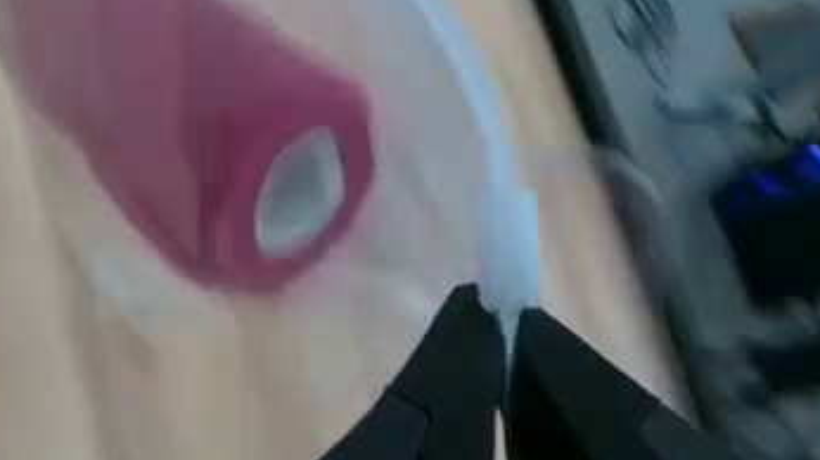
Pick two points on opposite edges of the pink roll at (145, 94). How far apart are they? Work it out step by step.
Physical size ~ 16.8 cm
Edge pixels: (4, 1), (344, 227)
Apparent size = sqrt((344 - 4)**2 + (227 - 1)**2) = 408 px
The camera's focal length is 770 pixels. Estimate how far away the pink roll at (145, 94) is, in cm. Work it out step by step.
Depth = focal length * physical size / apparent size = 770 * 16.8 / 408 = 31.7 cm
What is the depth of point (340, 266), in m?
0.35
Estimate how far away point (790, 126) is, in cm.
290.1
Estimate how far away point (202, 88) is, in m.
0.34
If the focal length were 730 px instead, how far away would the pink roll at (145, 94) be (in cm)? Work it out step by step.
Depth = focal length * physical size / apparent size = 730 * 16.8 / 408 = 30.1 cm
